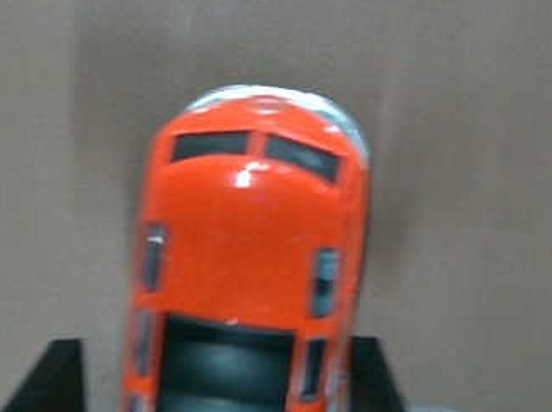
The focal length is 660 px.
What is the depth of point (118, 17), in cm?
17.3
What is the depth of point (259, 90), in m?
0.167
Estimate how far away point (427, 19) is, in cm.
16.8
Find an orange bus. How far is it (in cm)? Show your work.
Pixel: (248, 246)
Edges: (131, 297), (352, 315)
Apparent span = sqrt((352 - 131)^2 + (315 - 297)^2) = 222 px
Actual span ≈ 4.7 cm
Depth = focal length * actual span / apparent span = 660 * 4.7 / 222 = 14.0 cm
